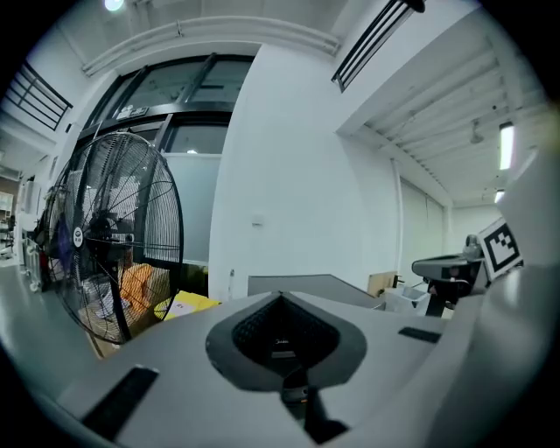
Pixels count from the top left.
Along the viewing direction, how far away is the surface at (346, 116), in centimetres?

109.9 centimetres

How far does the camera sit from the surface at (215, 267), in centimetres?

98.4 centimetres

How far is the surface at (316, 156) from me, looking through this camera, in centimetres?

123.2 centimetres

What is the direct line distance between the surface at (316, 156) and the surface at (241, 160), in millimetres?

738 millimetres

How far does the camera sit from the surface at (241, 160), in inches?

42.1 inches

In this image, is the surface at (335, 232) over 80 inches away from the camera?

no

